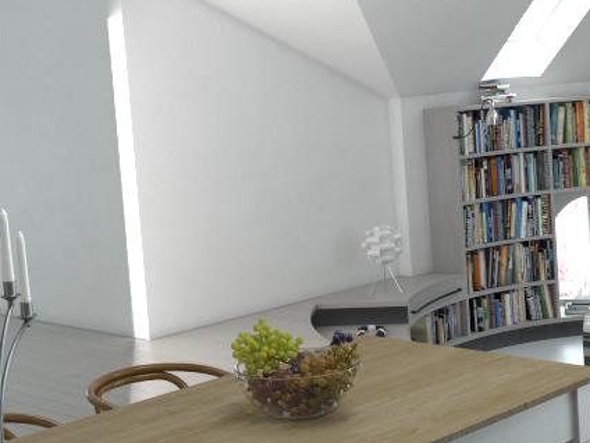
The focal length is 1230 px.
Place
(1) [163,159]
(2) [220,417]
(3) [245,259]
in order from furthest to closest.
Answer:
(3) [245,259]
(1) [163,159]
(2) [220,417]

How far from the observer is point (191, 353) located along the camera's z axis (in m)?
8.01

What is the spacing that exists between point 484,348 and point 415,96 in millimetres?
2182

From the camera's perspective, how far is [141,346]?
8.33 metres

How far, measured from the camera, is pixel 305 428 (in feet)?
11.1

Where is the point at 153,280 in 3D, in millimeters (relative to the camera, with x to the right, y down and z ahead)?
(-971, 405, 8521)

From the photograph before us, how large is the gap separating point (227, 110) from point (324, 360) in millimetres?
5694

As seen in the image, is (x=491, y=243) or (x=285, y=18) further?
(x=491, y=243)

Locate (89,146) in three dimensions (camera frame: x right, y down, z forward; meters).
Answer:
(-1.45, -0.53, 8.72)

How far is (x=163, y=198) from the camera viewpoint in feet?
28.1

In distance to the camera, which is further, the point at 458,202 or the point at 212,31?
the point at 458,202

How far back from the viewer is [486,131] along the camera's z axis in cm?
1023

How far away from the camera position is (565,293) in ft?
88.4

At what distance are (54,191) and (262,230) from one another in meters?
1.56

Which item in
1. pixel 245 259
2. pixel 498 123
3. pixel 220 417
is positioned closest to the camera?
pixel 220 417

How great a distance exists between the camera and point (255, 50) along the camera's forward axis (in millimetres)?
9080

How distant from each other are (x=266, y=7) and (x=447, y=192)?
249 cm

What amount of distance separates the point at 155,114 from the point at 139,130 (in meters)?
0.17

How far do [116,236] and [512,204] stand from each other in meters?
3.57

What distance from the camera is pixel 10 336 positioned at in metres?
8.98

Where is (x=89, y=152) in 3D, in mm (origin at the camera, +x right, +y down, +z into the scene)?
(-1450, -489, 8726)

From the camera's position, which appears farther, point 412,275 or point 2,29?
point 412,275

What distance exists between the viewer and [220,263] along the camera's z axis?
8932 millimetres
